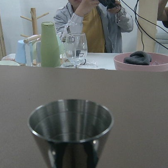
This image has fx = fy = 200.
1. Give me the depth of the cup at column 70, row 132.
about 135 millimeters
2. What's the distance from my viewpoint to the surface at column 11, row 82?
about 497 millimeters
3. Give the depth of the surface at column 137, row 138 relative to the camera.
about 281 millimeters
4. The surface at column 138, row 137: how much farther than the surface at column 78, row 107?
about 151 millimeters
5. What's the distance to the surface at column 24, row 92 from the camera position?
about 435 millimeters
